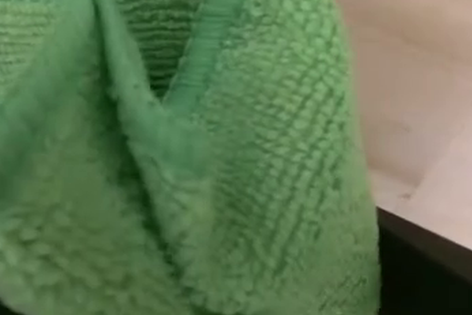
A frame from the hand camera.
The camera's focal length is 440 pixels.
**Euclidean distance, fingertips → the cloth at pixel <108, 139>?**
0.046 metres

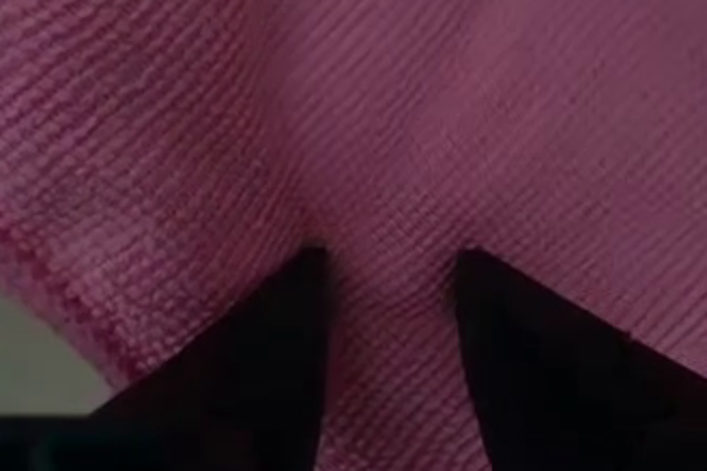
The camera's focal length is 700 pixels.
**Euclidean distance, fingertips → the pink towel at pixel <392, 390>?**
0.015 metres

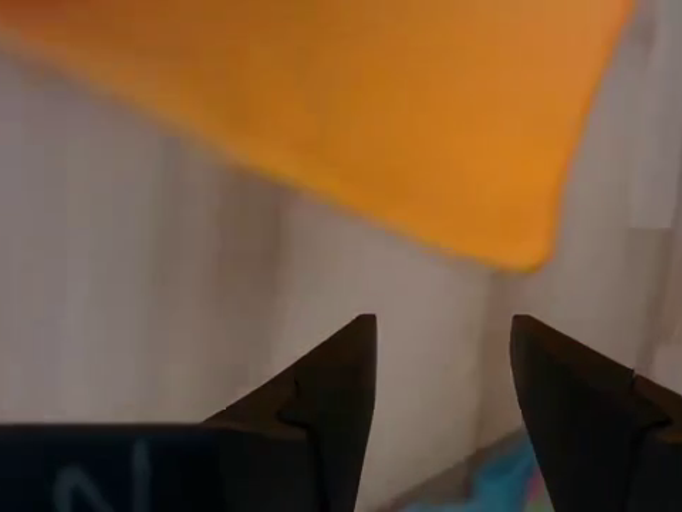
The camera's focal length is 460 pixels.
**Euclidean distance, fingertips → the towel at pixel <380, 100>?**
0.137 metres

